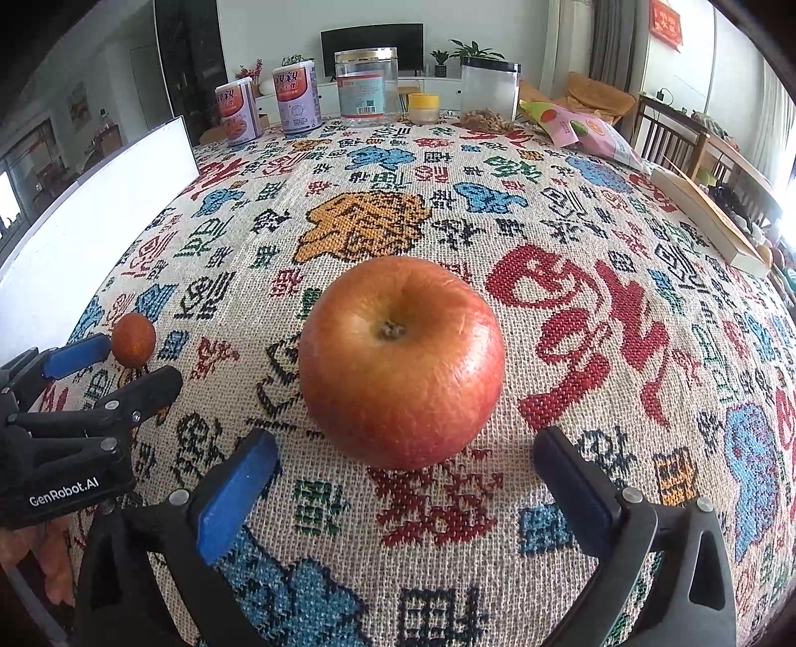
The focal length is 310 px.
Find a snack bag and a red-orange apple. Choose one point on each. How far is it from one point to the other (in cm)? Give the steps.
Snack bag: pixel (592, 132), depth ≈ 29.5 cm
Red-orange apple: pixel (401, 361), depth ≈ 7.8 cm
Gap across the image ≈ 40.5 cm
Depth gap = 29.5 - 7.8 = 21.7 cm
Straight-line distance = √(gap across the image² + depth gap²) = √(40.5² + 21.7²) = 45.9 cm
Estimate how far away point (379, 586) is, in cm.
8.0
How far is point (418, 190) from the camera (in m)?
0.23
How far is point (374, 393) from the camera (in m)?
0.07
